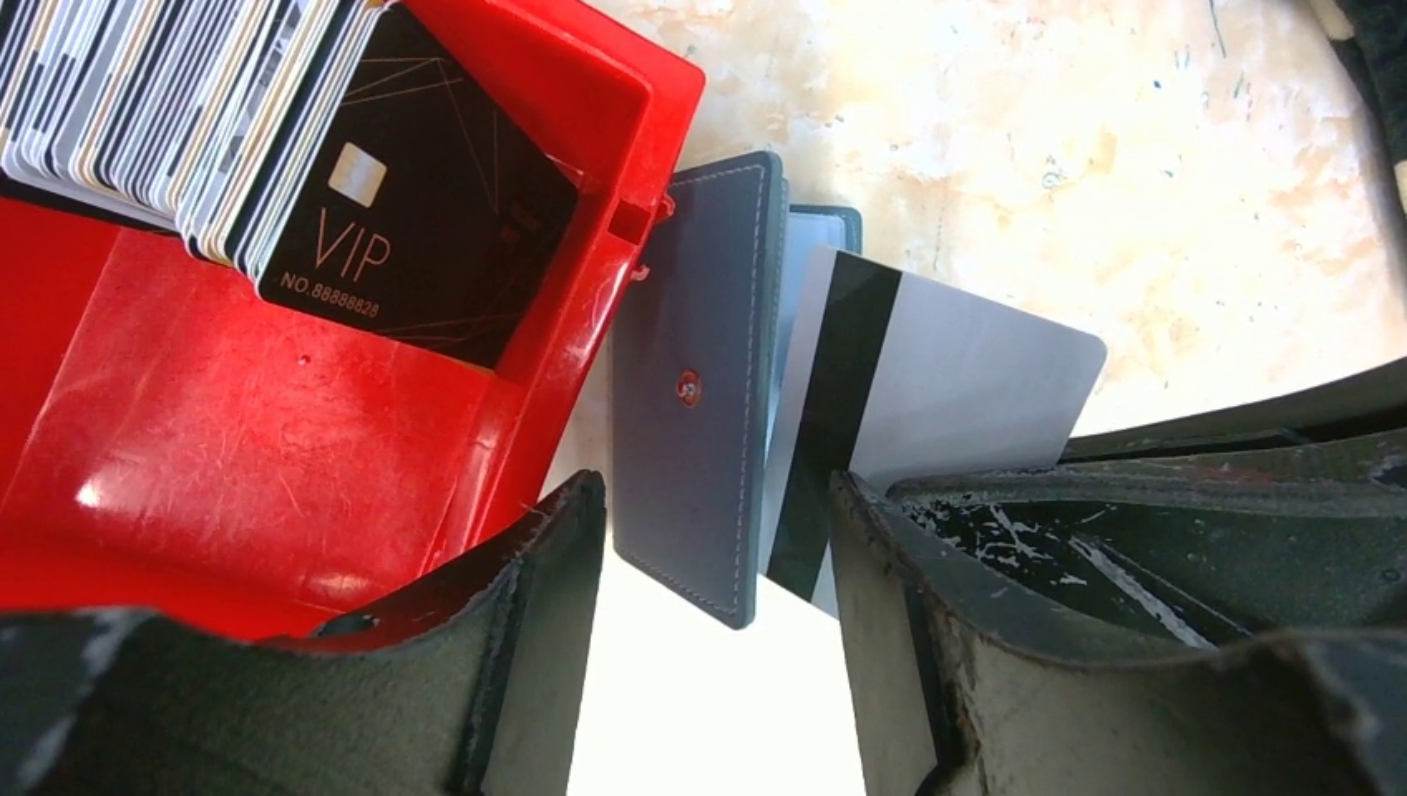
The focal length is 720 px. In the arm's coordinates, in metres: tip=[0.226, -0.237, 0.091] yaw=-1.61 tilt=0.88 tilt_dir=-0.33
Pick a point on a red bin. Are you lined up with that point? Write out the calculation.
Red bin: pixel (261, 460)
Spot straight below the gripper: (681, 474)
Gap right in the picture ≈ -0.102 m
Gap up in the picture ≈ 0.001 m
Picture right, in the arm's axes = (cos(yaw), sin(yaw)) = (cos(-1.61), sin(-1.61)) = (-0.039, -0.999)
Picture up, in the arm's axes = (-sin(yaw), cos(yaw)) = (0.999, -0.039)
Move = gap right * picture right + gap up * picture up = -0.102 * (-0.039, -0.999) + 0.001 * (0.999, -0.039) = (0.005, 0.102) m
Goal = tip + move = (0.226, -0.237) + (0.005, 0.102) = (0.231, -0.135) m
Distance to move = sqrt(0.005^2 + 0.102^2) = 0.102 m
Lined up (within 0.02 m)? 0.102 >= 0.02, so no
